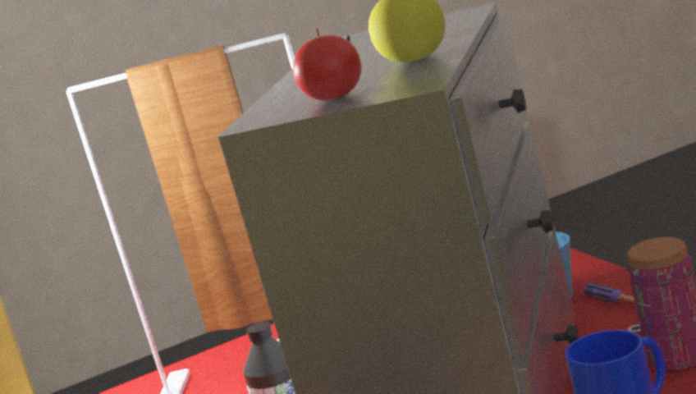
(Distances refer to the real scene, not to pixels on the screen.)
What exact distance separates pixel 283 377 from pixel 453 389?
0.300m

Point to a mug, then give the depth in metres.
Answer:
(615, 372), 1.348 metres

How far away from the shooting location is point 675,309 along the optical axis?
4.890 feet

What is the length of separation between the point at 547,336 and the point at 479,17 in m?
0.396

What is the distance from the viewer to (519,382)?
4.283ft

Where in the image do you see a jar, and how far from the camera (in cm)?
(665, 300), 148.8 cm

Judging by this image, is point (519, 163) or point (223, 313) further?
point (223, 313)

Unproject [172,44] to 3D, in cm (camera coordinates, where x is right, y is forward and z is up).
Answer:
(-60.4, 437.1, 52.4)

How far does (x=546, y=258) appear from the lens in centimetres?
158.1

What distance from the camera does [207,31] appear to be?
4408mm

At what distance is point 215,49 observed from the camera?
66.25 inches

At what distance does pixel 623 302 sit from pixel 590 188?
3.312 m

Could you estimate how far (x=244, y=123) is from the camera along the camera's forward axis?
130.5 centimetres

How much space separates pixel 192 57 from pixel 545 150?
343.9 cm

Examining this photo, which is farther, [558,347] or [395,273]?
[558,347]

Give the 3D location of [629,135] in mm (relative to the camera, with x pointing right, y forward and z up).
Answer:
(1132, 5112, 246)

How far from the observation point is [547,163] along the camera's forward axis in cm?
499.5

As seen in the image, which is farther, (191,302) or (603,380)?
(191,302)

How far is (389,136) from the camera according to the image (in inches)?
48.53
